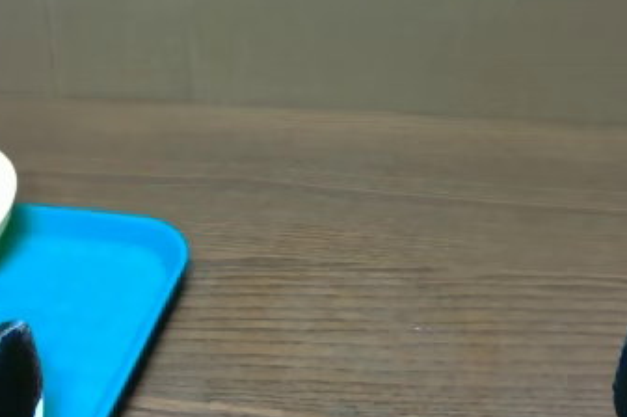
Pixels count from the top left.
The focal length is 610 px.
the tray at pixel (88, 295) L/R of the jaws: Left.
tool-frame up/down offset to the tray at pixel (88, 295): Down 6.5 inches.
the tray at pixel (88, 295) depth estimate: 14.1 inches.
